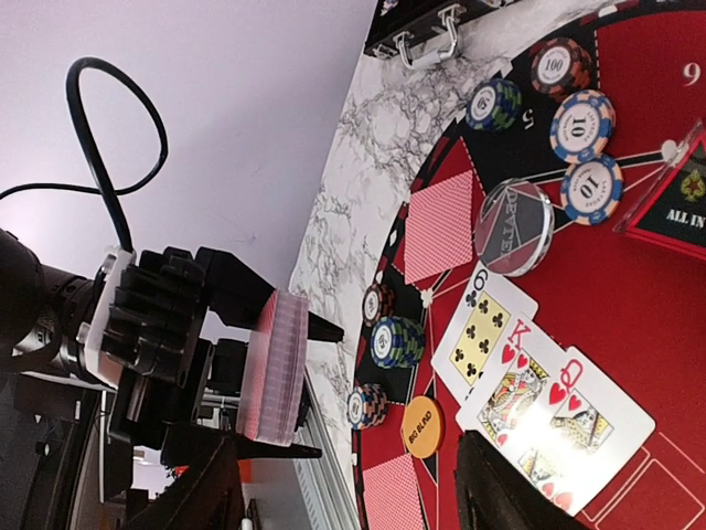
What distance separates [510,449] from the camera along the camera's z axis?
0.612 feet

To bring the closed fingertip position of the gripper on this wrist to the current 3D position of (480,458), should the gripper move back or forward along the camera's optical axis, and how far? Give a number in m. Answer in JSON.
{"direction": "back", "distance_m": 0.017}

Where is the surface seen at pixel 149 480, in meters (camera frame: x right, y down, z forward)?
(-1.904, 2.137, 2.973)

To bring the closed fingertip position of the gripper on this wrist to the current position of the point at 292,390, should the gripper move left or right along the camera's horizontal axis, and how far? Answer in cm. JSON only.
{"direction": "left", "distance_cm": 2.1}

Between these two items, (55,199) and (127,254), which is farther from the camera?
(55,199)

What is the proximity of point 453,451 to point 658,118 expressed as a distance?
233 mm

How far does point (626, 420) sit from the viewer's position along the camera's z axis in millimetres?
129

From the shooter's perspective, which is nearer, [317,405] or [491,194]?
[491,194]

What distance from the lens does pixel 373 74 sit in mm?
503

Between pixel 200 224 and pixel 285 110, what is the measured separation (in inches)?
10.47

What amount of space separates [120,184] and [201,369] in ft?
1.875

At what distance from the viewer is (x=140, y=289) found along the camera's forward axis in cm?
9.6

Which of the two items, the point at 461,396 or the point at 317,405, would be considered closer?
the point at 461,396

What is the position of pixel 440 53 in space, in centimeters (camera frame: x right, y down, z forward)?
(9.2, -19.9, 32.0)

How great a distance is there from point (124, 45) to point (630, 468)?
0.783 metres

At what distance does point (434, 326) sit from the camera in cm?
28.1

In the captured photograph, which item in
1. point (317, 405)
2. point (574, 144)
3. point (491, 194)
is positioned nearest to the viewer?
point (574, 144)

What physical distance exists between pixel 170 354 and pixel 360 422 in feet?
0.831

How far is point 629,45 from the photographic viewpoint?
145 mm

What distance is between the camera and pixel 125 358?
9.4cm

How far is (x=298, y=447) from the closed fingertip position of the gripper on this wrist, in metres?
0.086

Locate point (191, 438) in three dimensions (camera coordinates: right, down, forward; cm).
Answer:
(-6.7, 7.8, 14.7)

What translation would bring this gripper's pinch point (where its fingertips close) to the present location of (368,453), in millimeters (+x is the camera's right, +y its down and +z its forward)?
(23, 130, 238)

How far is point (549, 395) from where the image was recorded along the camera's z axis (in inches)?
6.81

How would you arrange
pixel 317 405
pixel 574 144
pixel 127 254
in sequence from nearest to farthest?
pixel 127 254 < pixel 574 144 < pixel 317 405

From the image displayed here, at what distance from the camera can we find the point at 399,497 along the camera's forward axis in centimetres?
27.0

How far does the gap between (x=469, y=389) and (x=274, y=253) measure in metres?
0.574
